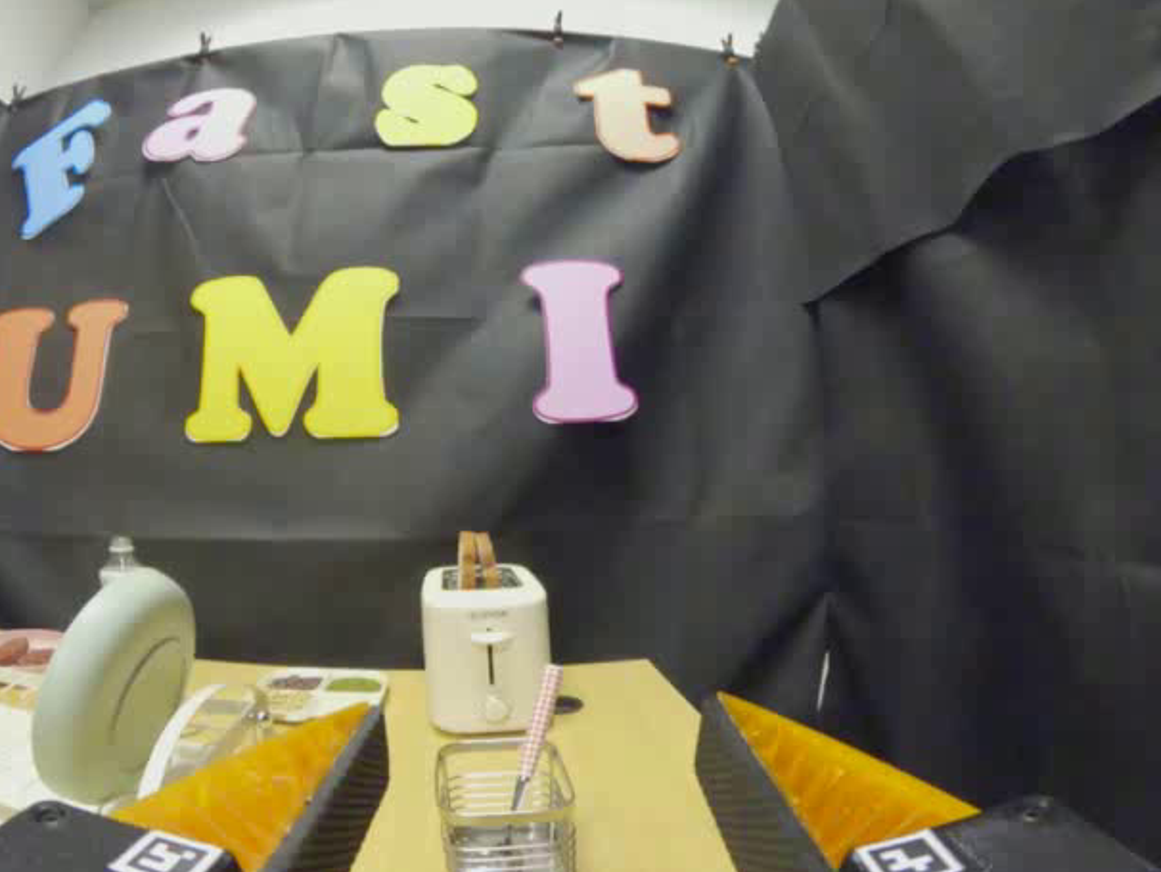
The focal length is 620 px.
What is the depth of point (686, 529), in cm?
96.2
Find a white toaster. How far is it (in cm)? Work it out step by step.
Position in the image: (485, 623)
Endpoints: (423, 651), (548, 644)
Apparent size = sqrt((548 - 423)^2 + (651 - 644)^2) = 125 px
Real size ≈ 11.9 cm
Distance = focal length * real size / apparent size = 620 * 11.9 / 125 = 59.0 cm
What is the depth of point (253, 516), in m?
0.879
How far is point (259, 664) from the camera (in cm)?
85.3
